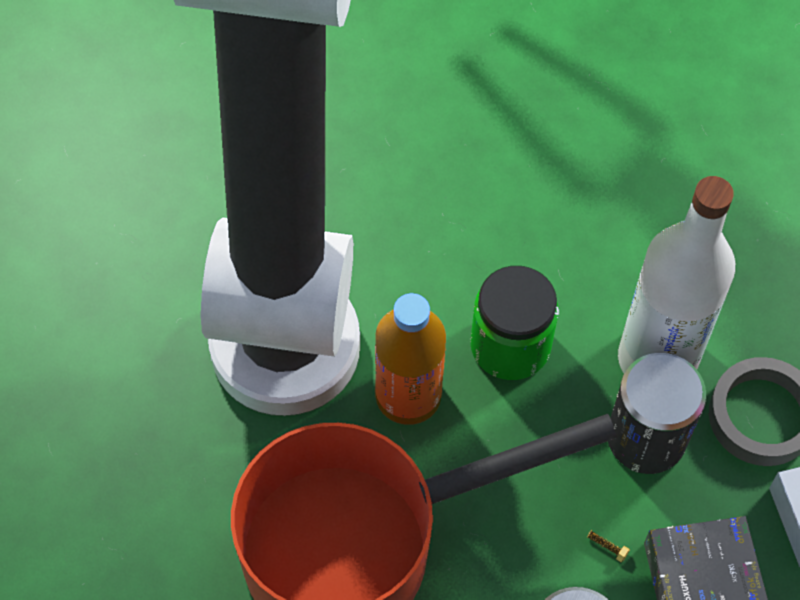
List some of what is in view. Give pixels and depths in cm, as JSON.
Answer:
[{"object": "pot", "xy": [359, 509], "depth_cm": 151.5}]

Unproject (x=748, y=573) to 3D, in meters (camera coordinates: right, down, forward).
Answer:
(0.302, 0.237, 1.458)

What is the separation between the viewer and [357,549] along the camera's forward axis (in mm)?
1498

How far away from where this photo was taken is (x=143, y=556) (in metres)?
1.50

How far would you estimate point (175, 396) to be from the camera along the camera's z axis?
1569mm

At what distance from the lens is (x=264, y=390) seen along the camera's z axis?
1535mm

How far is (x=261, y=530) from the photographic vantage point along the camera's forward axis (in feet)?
4.94

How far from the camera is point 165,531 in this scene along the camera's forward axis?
4.946ft

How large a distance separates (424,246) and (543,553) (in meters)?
0.33

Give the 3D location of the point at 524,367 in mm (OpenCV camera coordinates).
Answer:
(115, 62, 1553)

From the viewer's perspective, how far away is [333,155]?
5.558 ft

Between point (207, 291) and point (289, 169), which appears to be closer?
point (289, 169)

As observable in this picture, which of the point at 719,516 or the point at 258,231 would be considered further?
the point at 719,516

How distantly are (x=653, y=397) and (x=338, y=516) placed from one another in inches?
11.88

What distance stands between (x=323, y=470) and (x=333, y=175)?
318mm

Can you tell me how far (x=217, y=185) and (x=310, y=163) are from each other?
1.246ft

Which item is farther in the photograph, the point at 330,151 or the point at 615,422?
the point at 330,151

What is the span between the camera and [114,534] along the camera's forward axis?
4.940 feet
